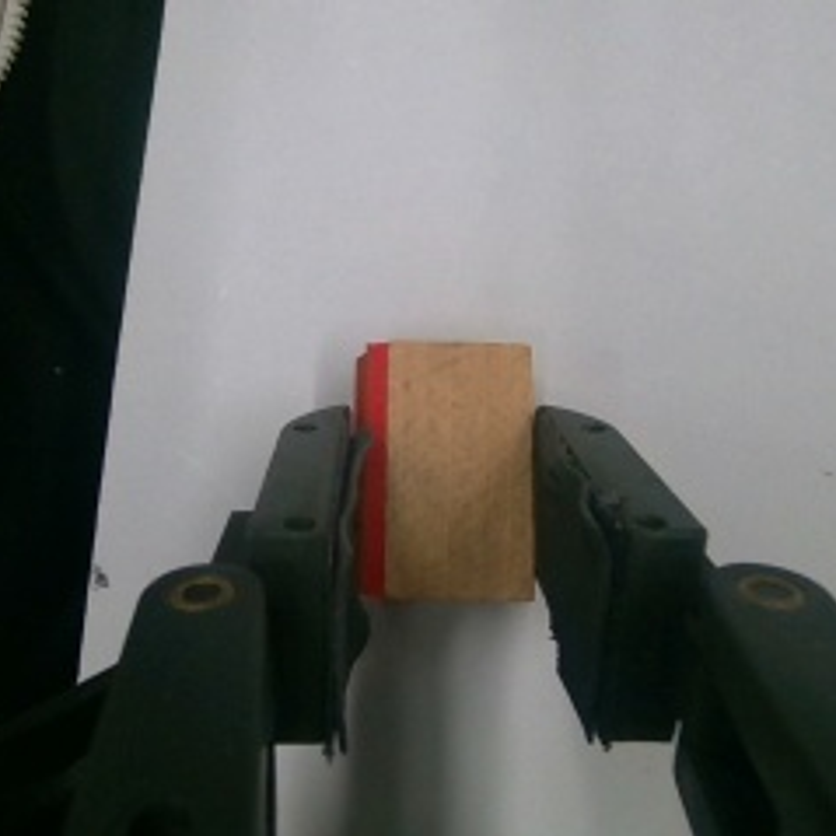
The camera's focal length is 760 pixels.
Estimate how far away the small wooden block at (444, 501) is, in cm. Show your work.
Real size ≈ 3.0 cm
Edges: (444, 344), (444, 599)
Apparent size = 599 - 344 = 255 px
Distance from the camera = focal length · real size / apparent size = 760 · 3.0 / 255 = 8.9 cm
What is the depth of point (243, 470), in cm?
12.0
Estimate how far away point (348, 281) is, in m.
0.124
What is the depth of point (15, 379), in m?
0.200
